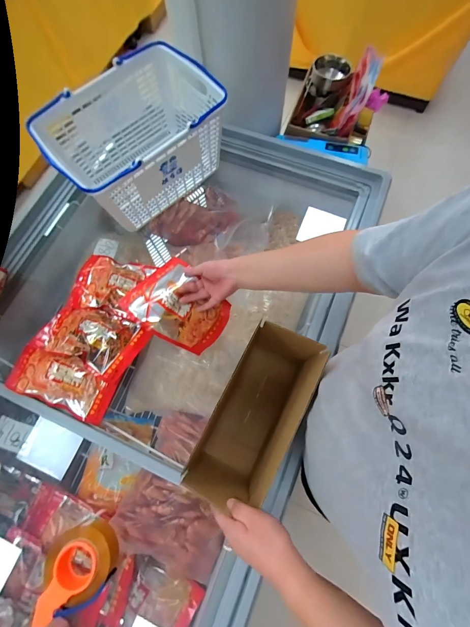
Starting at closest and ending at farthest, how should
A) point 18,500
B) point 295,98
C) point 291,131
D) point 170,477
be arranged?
point 170,477
point 18,500
point 291,131
point 295,98

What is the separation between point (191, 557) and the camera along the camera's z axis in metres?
0.707

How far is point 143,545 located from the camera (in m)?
0.693

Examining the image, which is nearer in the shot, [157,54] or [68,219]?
[157,54]

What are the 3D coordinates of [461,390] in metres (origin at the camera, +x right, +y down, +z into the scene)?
(0.165, 0.056, 0.207)

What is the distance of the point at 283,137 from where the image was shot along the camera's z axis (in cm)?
112.8

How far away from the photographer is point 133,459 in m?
0.648

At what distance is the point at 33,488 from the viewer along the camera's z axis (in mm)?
828

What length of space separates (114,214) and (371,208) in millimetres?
748

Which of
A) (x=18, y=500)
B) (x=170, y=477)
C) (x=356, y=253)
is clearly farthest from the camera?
(x=18, y=500)

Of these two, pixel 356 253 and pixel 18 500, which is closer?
pixel 356 253

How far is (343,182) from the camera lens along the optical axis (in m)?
0.880

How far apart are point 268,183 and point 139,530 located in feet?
3.456

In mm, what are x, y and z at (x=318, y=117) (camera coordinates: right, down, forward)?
(337, -790, 1148)

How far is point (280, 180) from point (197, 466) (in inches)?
33.89

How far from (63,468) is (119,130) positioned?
100.6 cm

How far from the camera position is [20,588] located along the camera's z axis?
717 mm

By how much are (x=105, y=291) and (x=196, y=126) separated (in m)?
0.459

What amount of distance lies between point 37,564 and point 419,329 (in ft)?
3.506

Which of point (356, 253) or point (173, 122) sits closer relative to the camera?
point (356, 253)

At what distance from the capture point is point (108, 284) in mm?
750

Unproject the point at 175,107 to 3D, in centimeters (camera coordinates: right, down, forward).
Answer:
(-17.7, -61.7, 85.2)

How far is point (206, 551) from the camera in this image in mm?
730
